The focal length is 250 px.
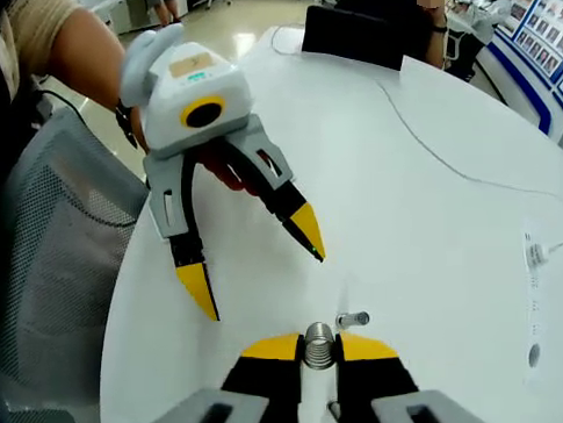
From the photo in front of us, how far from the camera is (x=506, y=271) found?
23.6 centimetres

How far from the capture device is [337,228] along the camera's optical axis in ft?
0.866

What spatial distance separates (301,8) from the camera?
7.950ft

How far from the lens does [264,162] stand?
0.608ft

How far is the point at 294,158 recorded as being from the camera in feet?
1.003

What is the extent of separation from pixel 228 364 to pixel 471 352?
0.917 feet

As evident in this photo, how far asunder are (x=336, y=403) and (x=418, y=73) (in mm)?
644

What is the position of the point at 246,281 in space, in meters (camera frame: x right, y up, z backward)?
(-0.036, -0.069, -0.236)

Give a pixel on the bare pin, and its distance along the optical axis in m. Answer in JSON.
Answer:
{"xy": [352, 318], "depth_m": 0.178}

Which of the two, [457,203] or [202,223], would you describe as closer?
[202,223]

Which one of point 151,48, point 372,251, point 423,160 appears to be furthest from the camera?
point 423,160

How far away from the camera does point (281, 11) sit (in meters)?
2.353

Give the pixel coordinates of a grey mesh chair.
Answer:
(49, 244)

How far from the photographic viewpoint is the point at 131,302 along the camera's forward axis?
22.0cm

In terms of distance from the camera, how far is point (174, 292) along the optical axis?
8.96 inches

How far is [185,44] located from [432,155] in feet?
1.187

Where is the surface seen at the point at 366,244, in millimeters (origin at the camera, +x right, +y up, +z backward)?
(92, -36, -256)

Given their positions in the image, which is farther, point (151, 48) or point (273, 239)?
point (273, 239)

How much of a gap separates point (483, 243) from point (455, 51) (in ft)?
7.107
